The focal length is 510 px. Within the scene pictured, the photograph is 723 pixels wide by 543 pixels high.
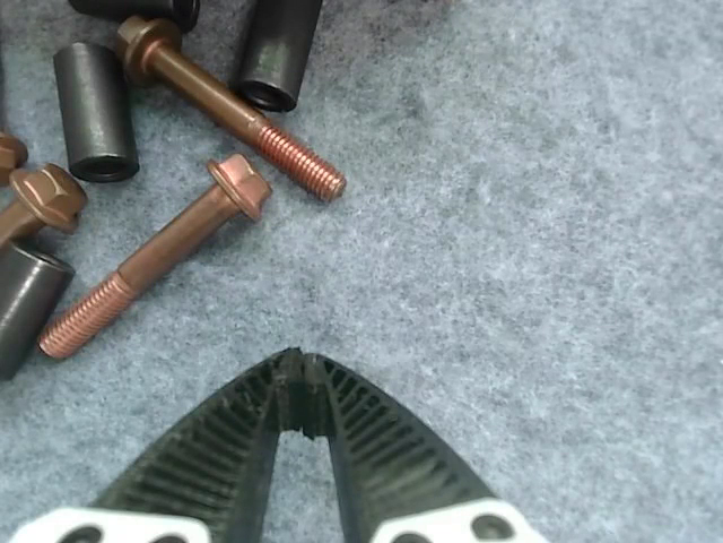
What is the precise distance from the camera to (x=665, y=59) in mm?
141

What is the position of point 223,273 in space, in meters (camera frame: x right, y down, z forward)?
(-0.041, 0.000, 0.141)

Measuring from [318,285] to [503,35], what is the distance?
0.288 ft

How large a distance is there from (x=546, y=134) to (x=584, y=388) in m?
0.069

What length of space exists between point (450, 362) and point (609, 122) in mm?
78

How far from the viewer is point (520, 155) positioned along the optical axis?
140 millimetres

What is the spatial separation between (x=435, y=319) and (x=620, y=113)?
76mm

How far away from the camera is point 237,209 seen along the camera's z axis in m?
0.131

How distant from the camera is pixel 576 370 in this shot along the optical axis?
0.434 ft

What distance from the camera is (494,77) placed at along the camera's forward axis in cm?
14.3

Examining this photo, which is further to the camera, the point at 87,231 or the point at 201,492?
the point at 87,231

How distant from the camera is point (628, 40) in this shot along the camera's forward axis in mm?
143

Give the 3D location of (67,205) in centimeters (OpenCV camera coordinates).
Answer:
(-7.9, -1.7, 13.4)

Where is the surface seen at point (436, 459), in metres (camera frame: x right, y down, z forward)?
(0.012, 0.033, 0.090)

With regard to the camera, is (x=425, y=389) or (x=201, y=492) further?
(x=425, y=389)

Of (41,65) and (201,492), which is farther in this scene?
(41,65)

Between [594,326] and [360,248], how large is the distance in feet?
0.213

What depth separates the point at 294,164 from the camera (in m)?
0.137

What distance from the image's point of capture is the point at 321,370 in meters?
0.114

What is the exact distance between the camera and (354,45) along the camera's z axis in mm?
146

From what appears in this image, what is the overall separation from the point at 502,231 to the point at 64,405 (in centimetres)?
12.8
